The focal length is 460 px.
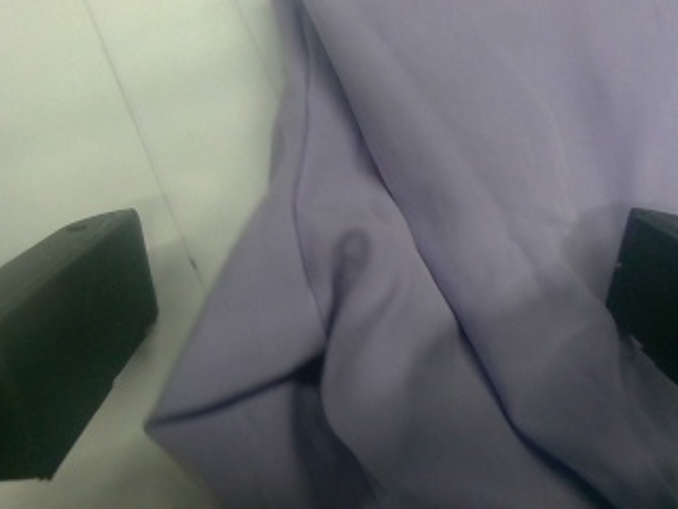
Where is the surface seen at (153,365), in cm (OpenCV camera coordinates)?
(-3.2, 1.9, 8.0)

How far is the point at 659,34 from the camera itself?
91mm

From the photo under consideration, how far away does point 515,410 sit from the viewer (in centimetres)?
7.8

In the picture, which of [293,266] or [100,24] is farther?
[100,24]

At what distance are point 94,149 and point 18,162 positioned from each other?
15mm

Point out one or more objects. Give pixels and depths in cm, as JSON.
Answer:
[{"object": "garment", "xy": [503, 160], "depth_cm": 8.6}]

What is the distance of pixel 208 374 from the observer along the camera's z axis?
0.255ft

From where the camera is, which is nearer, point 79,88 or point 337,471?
point 337,471

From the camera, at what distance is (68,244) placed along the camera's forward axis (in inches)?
2.69

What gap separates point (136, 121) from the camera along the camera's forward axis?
98 millimetres

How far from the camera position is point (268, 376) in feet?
0.257

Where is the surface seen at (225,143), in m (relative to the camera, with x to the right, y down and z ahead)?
(-0.024, -0.023, 0.098)

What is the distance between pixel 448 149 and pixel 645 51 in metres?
0.047

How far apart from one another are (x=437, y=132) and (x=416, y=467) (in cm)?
5.9

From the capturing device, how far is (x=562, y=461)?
0.077 meters

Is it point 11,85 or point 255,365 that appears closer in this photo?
point 255,365

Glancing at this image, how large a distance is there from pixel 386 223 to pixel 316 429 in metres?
0.038

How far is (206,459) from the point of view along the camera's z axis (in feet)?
0.251
